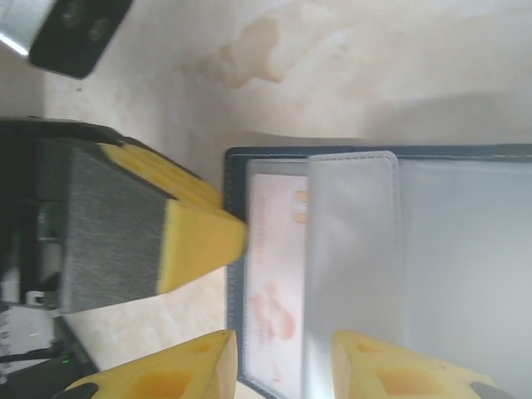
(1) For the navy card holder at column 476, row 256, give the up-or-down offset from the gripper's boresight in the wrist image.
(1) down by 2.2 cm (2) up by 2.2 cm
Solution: 2
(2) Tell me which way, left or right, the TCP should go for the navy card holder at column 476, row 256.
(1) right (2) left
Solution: 1
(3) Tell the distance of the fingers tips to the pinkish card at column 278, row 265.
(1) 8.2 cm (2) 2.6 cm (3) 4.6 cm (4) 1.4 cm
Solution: 3
